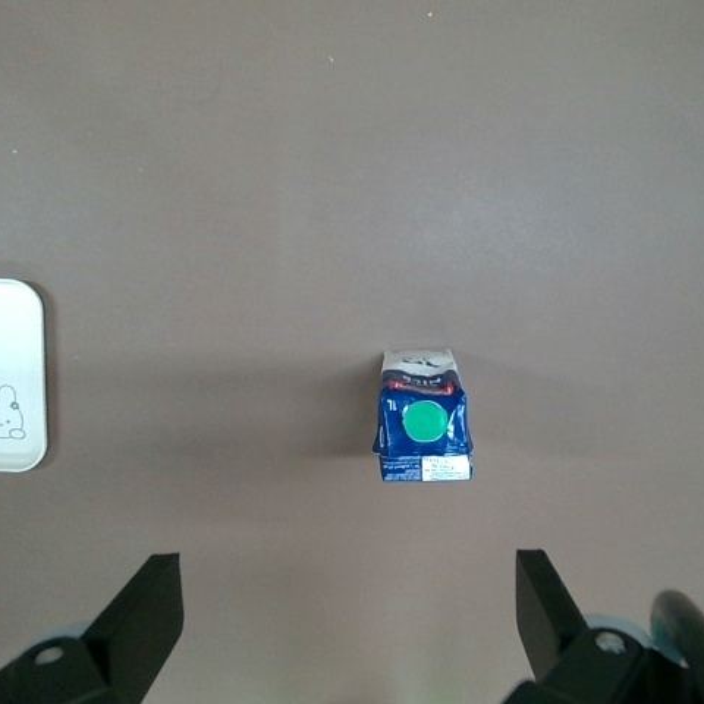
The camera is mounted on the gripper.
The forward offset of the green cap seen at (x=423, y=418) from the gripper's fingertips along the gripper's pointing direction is 276 millimetres.
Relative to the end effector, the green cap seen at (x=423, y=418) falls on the right.
